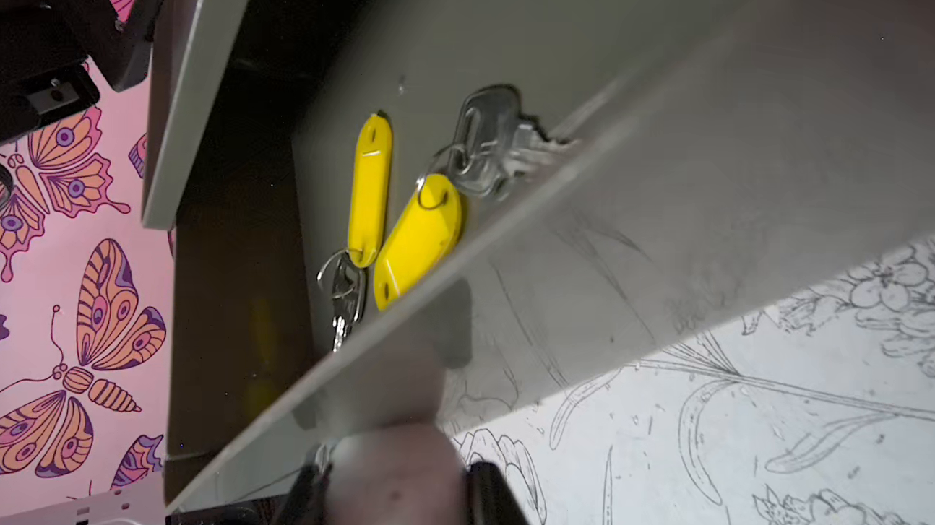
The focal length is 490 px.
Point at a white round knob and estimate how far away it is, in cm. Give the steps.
Location: (397, 484)
Edge pixels: (325, 515), (466, 511)
Size in the image = √((466 − 325)² + (515 − 511)²) = 141 px
Physical size ≈ 2.3 cm
Depth = focal length × physical size ÷ size in the image = 490 × 2.3 ÷ 141 = 8.0 cm
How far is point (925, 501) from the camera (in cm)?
15.6
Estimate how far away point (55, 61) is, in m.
0.220
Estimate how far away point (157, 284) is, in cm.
69.4
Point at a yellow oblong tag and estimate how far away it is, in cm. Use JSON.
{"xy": [363, 195], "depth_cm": 17.9}
